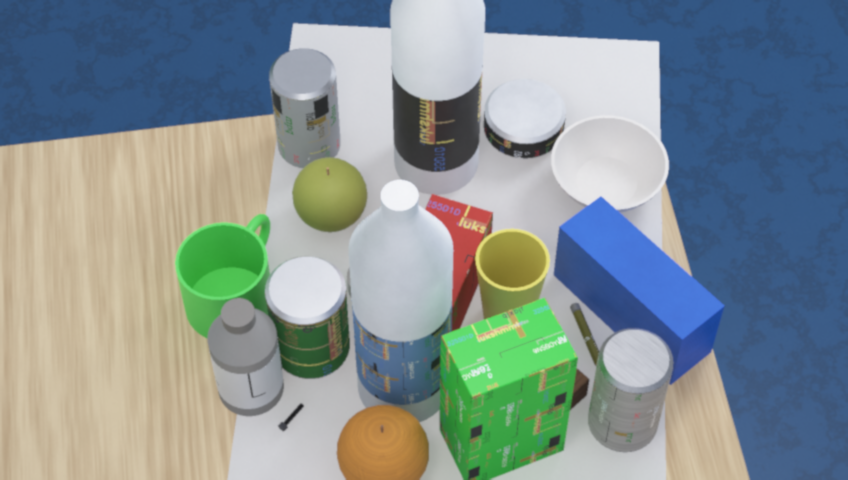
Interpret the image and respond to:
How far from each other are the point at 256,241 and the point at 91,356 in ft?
0.642

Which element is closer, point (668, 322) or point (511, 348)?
point (511, 348)

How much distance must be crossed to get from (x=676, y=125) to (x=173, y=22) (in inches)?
36.31

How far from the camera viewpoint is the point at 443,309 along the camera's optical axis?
1429 mm

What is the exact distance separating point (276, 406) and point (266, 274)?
125 mm

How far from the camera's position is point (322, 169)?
164.5cm

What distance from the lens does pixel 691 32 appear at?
3.004 m

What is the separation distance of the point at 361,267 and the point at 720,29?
5.840 feet

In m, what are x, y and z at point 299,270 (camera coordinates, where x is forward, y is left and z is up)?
(1.530, 0.114, -0.028)

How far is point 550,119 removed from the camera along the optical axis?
1.723 meters

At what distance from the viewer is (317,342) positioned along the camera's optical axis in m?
1.533

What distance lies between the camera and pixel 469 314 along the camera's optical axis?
1632 millimetres

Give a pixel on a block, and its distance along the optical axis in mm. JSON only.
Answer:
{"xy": [635, 284], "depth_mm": 1550}

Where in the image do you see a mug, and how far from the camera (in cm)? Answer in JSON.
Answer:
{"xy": [222, 269], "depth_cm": 165.7}

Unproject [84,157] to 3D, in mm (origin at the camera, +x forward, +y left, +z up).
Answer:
(1740, 355, 86)

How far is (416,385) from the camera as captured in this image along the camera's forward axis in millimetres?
1505

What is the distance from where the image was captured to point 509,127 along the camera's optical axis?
1717 mm

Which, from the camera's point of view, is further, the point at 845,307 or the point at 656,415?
the point at 845,307

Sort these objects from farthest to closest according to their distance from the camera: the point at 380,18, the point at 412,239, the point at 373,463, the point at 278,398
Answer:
the point at 380,18 > the point at 278,398 > the point at 373,463 > the point at 412,239
